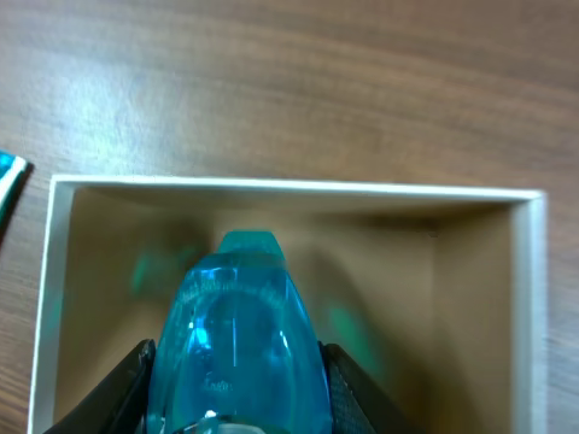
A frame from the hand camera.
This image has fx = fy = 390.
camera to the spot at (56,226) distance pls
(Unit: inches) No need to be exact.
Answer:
6 inches
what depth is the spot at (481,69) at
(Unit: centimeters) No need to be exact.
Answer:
25 centimeters
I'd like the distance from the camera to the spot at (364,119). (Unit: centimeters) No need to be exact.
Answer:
25 centimeters
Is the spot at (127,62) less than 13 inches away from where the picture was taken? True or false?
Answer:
True
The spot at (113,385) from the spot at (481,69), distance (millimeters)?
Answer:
269 millimeters
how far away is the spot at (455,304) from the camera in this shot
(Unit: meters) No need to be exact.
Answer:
0.21 meters
